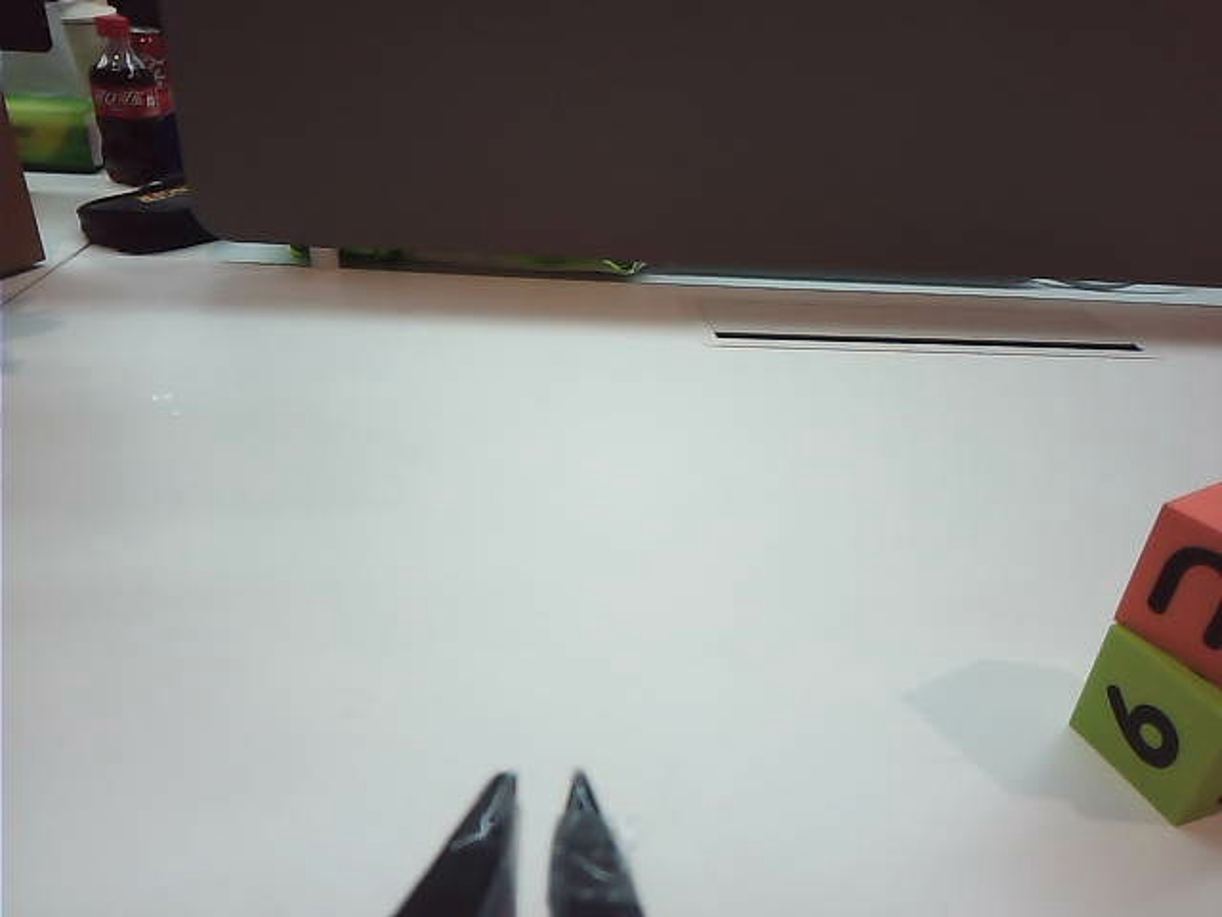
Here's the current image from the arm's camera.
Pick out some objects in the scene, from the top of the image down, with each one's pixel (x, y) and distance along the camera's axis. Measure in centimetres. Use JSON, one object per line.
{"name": "cola bottle", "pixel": [136, 127], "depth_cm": 87.4}
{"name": "green plastic container", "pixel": [54, 134], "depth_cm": 91.9}
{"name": "black computer monitor", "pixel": [898, 138], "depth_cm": 72.3}
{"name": "black pouch", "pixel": [157, 216], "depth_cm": 73.3}
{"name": "brown cardboard box", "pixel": [21, 247], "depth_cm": 66.4}
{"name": "red cube block", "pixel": [1173, 597], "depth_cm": 29.7}
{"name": "green cube block", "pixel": [1158, 723], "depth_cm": 30.2}

